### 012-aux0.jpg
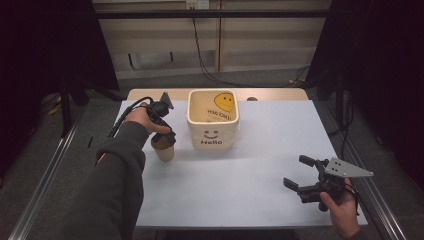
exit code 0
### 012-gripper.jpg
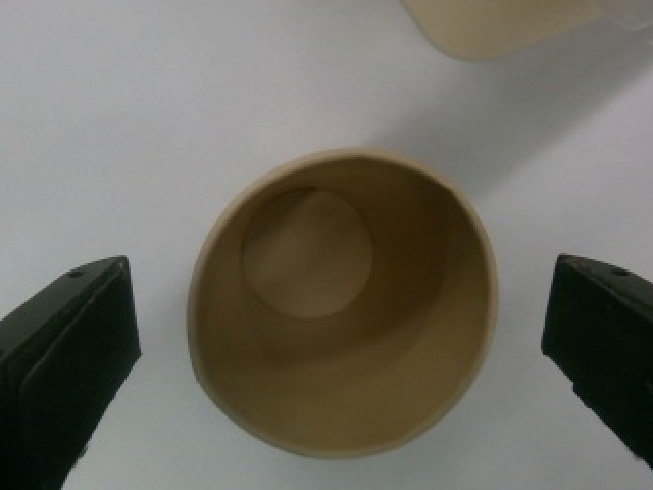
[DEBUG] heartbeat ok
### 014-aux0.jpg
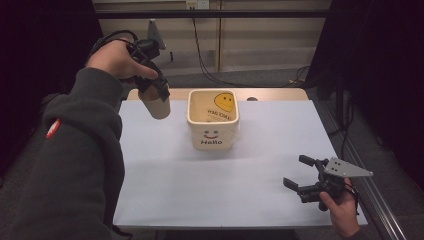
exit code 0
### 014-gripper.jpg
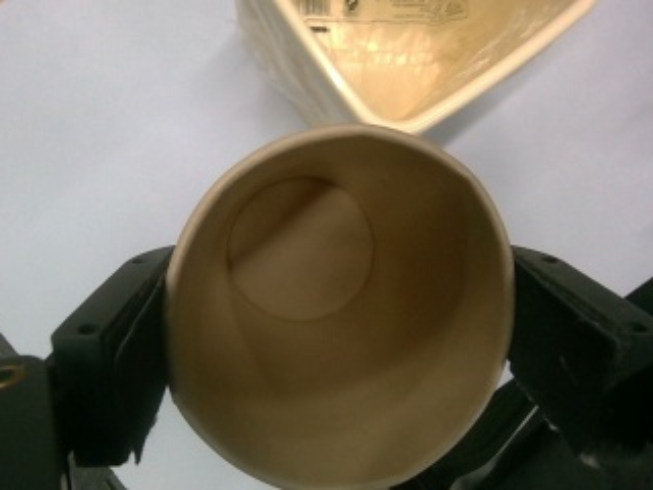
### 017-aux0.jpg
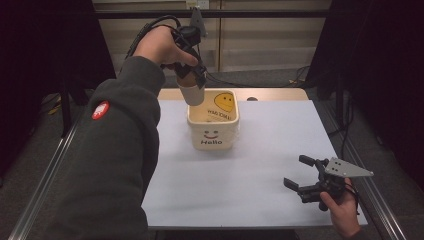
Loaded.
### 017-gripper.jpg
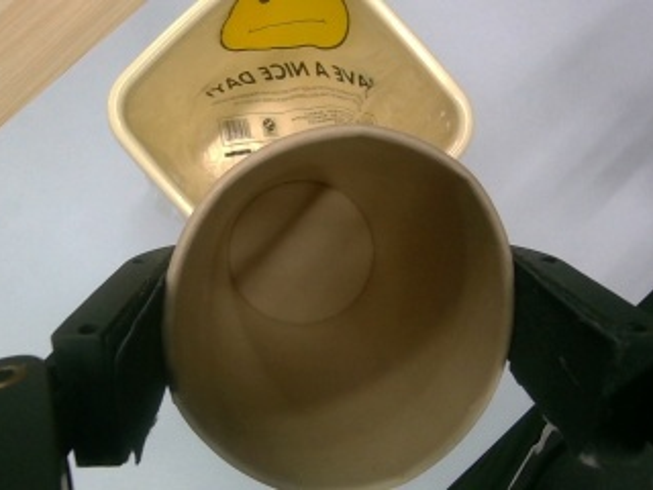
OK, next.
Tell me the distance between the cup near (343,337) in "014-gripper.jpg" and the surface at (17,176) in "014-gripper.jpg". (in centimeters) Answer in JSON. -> {"answer_cm": 33.2}
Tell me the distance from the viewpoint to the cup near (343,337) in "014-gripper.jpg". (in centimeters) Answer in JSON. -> {"answer_cm": 13.3}
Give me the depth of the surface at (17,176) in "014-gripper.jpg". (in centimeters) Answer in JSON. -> {"answer_cm": 33.4}
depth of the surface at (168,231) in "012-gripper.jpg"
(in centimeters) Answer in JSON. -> {"answer_cm": 17.2}
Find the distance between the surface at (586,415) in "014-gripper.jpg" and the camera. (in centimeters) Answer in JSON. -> {"answer_cm": 7.1}
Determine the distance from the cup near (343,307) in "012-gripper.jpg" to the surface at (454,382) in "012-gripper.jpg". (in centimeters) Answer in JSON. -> {"answer_cm": 7.5}
